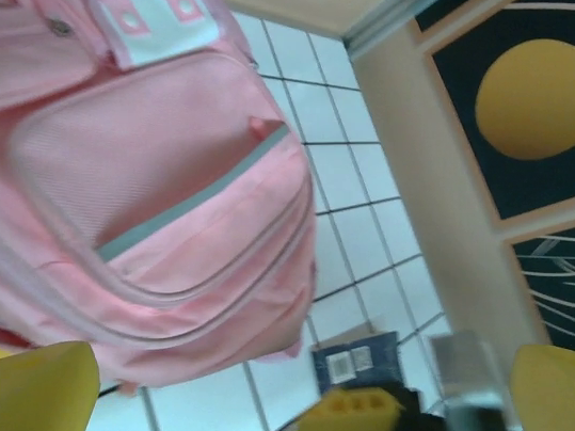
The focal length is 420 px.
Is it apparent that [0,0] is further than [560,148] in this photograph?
No

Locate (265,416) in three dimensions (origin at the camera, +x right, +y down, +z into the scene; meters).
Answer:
(-0.021, 0.191, 0.402)

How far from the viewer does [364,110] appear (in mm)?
719

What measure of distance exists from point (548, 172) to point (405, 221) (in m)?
0.225

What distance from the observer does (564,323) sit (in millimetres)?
636

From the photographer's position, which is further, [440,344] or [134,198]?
[134,198]

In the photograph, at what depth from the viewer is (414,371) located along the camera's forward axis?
0.580 metres

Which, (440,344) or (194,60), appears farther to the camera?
(194,60)

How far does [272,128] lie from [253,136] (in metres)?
0.023

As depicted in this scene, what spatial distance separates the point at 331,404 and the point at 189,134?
204 millimetres

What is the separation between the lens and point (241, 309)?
0.304 metres

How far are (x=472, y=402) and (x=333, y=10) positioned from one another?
26.72 inches

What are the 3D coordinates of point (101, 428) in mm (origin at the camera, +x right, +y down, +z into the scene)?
(-135, 155, 310)

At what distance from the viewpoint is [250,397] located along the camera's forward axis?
1.308ft

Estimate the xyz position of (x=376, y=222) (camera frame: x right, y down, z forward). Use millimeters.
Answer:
(134, 10, 636)

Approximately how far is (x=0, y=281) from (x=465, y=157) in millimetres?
677

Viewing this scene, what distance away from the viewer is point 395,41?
0.760 meters

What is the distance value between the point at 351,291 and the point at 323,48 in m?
0.408

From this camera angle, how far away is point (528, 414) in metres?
0.088

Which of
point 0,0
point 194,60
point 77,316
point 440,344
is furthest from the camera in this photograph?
point 194,60

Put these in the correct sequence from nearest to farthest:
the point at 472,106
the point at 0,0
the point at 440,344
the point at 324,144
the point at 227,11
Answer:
the point at 440,344 → the point at 0,0 → the point at 227,11 → the point at 324,144 → the point at 472,106

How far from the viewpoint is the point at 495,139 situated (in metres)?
0.671

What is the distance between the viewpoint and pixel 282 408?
418 mm
